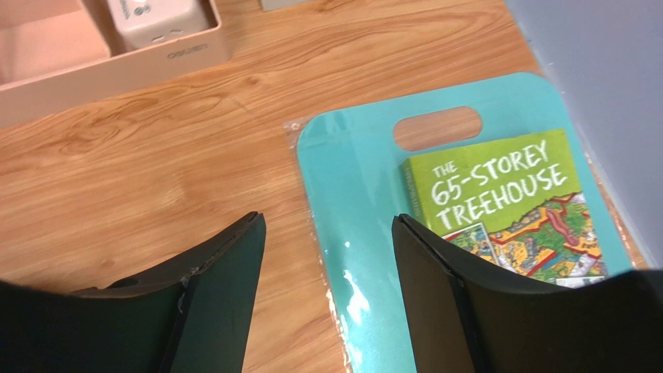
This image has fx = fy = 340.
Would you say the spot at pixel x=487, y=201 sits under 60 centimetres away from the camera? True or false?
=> True
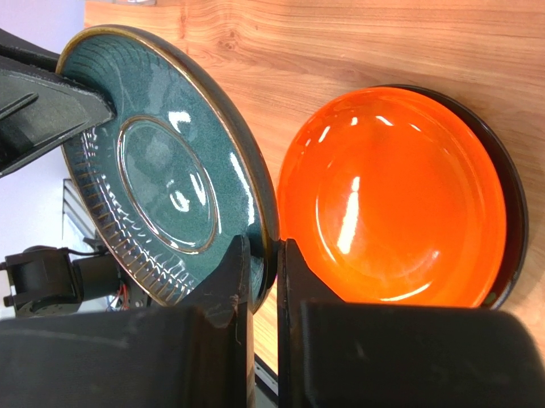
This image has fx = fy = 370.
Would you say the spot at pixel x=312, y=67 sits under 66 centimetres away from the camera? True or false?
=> True
